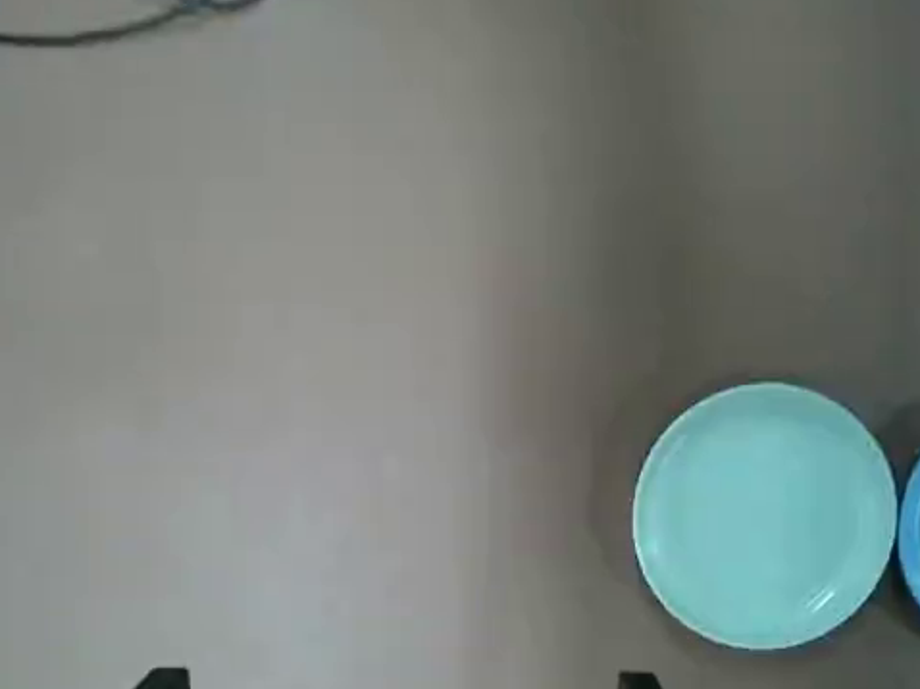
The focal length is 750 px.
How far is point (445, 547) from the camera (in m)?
0.579
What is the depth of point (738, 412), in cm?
56.7
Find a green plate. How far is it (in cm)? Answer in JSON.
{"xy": [765, 516], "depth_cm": 57.4}
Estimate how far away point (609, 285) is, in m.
0.573
